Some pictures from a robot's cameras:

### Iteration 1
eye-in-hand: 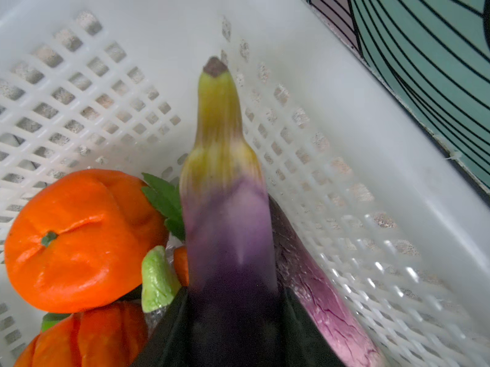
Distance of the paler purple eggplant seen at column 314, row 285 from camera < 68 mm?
Nope.
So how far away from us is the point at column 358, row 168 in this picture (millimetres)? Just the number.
66

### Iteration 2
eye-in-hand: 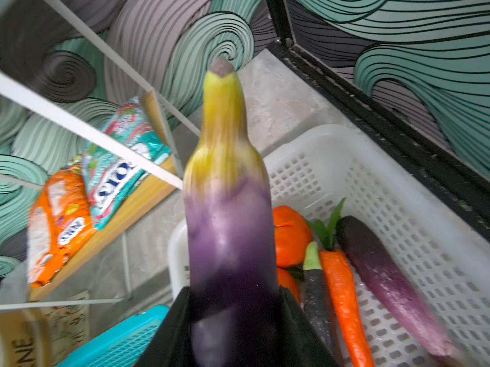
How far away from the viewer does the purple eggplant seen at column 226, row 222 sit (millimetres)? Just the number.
74
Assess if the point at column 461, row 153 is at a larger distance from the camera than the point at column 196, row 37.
Nope.
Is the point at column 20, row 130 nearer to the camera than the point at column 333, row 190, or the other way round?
point at column 333, row 190

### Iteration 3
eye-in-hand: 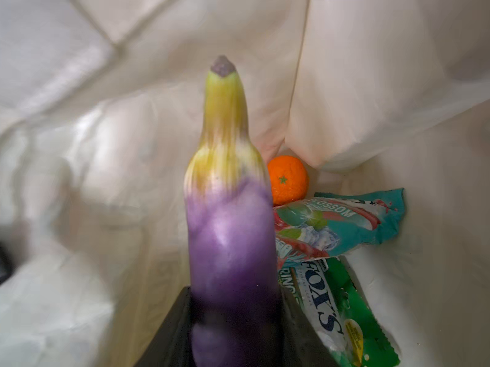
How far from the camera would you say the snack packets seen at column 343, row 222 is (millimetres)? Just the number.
183
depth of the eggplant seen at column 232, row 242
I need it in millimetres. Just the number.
72
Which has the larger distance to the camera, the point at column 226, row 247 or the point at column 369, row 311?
point at column 369, row 311
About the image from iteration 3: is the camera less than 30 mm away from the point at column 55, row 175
Nope.
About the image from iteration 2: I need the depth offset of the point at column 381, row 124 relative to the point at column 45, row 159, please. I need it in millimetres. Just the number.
-146
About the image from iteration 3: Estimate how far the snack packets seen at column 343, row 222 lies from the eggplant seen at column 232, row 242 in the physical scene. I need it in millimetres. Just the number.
142
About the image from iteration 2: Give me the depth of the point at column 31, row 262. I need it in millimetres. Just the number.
270
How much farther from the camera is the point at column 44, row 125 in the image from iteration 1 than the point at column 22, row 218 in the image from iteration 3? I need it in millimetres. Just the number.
22
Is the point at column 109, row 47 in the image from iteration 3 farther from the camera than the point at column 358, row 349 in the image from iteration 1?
Nope.
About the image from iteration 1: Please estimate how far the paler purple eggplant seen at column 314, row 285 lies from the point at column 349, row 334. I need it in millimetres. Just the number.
33
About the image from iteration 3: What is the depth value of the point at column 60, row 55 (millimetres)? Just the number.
59
